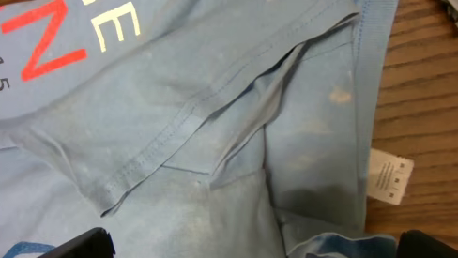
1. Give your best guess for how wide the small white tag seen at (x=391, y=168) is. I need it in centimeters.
Looks like 2.1 cm.
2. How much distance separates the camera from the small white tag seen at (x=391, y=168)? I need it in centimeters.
The depth is 16.9 cm.
